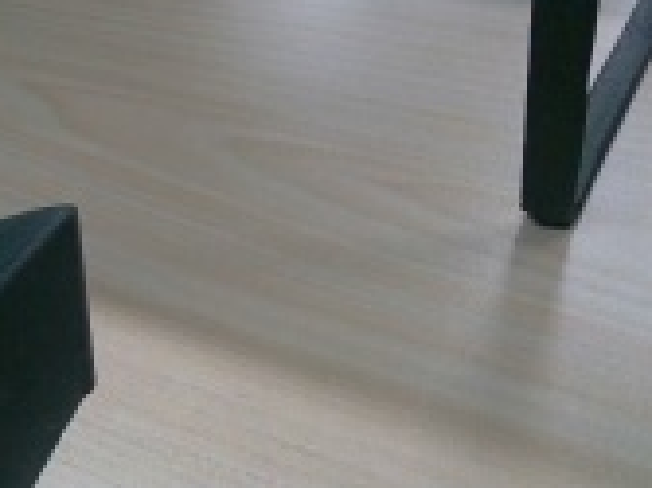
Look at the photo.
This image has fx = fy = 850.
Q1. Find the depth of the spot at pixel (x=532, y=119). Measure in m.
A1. The spot at pixel (x=532, y=119) sits about 0.247 meters away.

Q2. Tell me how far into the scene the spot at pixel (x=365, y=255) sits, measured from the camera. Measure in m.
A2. Around 0.261 meters.

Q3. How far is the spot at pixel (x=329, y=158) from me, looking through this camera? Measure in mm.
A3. Roughly 304 millimeters.

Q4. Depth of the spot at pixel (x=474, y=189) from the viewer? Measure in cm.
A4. I'd estimate 28.5 centimeters.

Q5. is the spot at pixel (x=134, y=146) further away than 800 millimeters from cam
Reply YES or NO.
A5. NO

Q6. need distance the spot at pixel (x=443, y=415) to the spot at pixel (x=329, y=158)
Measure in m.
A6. About 0.121 meters.

